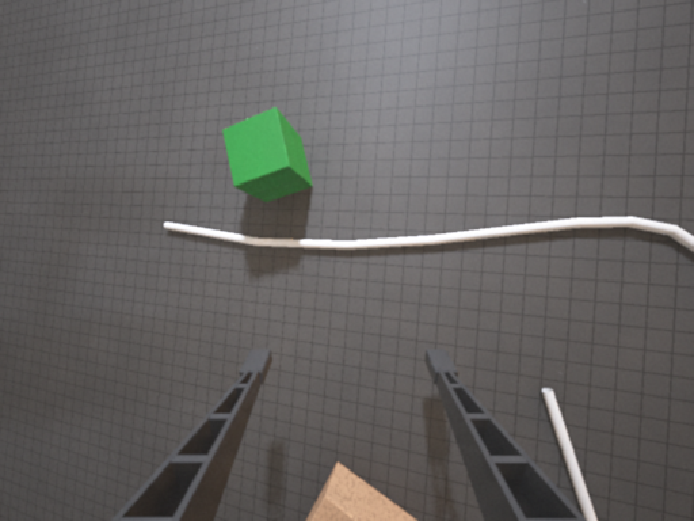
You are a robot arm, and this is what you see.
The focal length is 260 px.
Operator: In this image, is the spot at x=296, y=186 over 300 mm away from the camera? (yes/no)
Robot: No.
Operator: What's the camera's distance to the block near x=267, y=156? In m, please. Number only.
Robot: 0.133
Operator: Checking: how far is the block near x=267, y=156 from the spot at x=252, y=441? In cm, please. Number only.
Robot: 17.4
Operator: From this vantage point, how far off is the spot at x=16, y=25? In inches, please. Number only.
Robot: 9.2
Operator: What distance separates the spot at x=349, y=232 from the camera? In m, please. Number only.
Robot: 0.156
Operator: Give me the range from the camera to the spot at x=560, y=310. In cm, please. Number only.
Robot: 12.9
